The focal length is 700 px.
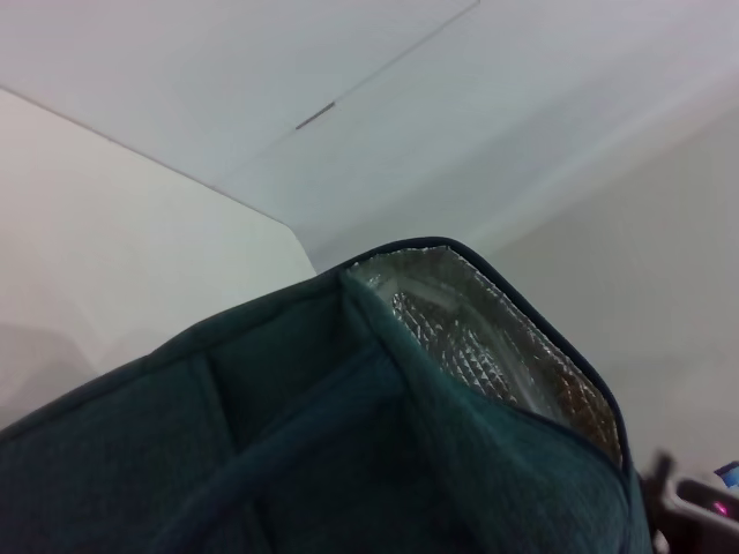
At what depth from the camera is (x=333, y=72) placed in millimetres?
588

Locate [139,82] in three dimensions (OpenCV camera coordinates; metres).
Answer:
(-0.151, -0.134, 0.481)

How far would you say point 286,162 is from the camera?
697 millimetres

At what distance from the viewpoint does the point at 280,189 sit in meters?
0.75

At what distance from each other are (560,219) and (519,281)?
0.16 metres

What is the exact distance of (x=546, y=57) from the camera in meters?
0.78

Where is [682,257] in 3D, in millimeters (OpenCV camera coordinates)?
(687, -48, 1523)

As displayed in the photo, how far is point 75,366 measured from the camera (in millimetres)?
346

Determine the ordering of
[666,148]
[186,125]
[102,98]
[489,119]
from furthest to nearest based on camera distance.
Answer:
[666,148], [489,119], [186,125], [102,98]

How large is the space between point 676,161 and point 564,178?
37.0cm

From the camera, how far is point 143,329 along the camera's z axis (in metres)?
0.42

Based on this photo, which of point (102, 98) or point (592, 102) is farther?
point (592, 102)

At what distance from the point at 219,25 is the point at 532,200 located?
3.169ft

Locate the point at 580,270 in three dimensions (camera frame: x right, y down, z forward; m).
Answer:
(0.477, -0.021, 1.551)

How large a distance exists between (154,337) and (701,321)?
139.1 cm

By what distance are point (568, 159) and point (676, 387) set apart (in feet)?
2.13

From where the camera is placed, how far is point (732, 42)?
105.7 cm

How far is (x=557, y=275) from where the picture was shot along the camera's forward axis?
1.56 metres

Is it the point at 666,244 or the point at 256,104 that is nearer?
the point at 256,104

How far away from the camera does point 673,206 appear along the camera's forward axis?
4.984ft

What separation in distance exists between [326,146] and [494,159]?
0.38 meters

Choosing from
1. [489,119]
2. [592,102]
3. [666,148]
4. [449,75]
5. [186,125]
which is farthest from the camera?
[666,148]

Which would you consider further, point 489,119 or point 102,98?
point 489,119
